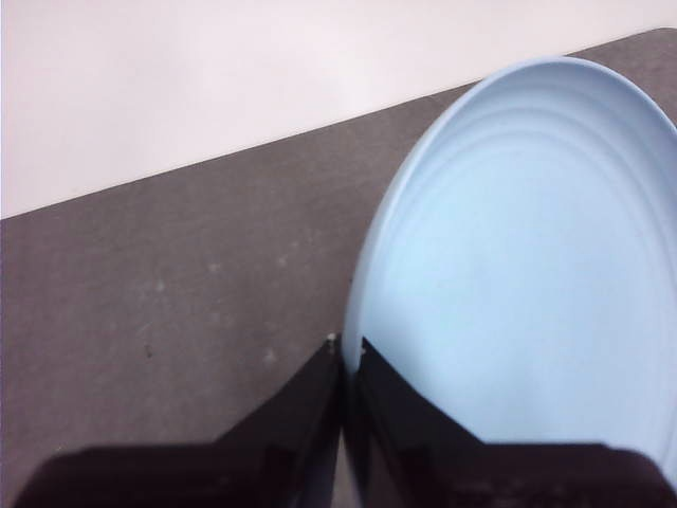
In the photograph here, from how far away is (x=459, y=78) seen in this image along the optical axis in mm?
818

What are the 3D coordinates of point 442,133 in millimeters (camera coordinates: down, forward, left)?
(-38, 151, -30)

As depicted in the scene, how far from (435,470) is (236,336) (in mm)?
506

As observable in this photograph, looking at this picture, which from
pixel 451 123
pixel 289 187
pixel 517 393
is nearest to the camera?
pixel 451 123

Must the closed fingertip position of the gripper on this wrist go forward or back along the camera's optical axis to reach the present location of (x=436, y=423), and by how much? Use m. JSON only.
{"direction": "back", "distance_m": 0.048}

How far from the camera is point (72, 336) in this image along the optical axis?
0.54 m

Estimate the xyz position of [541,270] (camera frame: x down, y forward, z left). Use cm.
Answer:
(0.6, 18.3, -7.4)

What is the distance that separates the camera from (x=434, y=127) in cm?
14.7

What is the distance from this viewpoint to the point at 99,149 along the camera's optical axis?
63.8cm

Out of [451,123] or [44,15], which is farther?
[44,15]

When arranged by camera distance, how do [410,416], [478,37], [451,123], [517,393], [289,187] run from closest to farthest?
[410,416]
[451,123]
[517,393]
[289,187]
[478,37]

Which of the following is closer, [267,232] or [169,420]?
[169,420]

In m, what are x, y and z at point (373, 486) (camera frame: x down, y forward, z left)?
(0.045, 0.094, -0.005)

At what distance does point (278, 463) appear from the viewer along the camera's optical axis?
0.06 meters

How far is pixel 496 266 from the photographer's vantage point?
0.17 meters

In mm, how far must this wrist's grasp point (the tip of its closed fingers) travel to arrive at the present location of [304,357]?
400

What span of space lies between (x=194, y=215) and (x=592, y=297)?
56.0 centimetres

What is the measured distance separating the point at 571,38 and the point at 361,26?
0.43m

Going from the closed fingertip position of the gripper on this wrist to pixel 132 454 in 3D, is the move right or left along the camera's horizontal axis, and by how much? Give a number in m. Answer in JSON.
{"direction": "left", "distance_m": 0.025}

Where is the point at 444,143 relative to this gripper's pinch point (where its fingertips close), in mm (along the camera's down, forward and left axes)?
(-63, 25, -32)

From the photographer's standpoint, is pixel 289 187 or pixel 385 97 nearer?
pixel 289 187

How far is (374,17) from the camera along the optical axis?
66.9 cm

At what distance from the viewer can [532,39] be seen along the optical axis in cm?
82.5

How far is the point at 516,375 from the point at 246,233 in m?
0.51

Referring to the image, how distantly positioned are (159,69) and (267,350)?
37.1 cm

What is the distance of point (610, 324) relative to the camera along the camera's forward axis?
0.20 meters

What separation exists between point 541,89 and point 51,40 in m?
0.55
